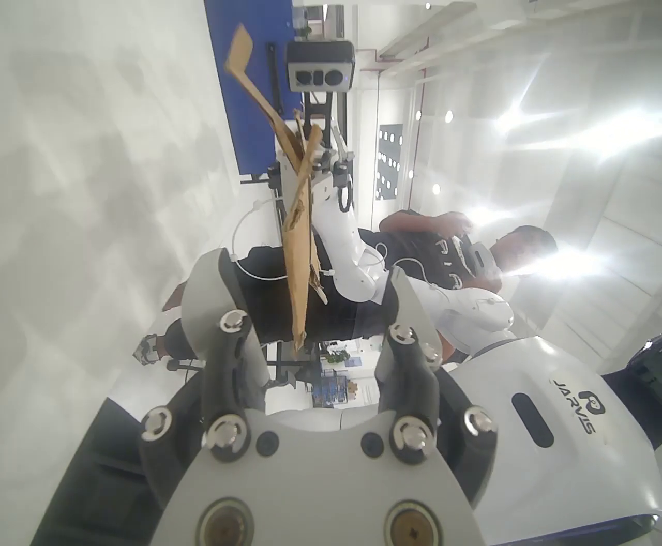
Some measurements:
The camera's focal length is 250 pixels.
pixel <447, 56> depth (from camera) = 5.26 m.
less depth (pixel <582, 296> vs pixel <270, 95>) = Pixel <270, 95>.
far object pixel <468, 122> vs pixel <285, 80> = Pixel <468, 122>.
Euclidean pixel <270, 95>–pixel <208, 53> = 0.16 m.
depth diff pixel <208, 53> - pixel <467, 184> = -4.97 m.
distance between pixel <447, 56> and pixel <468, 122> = 1.72 m.
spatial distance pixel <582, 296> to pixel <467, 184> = 3.08 m.
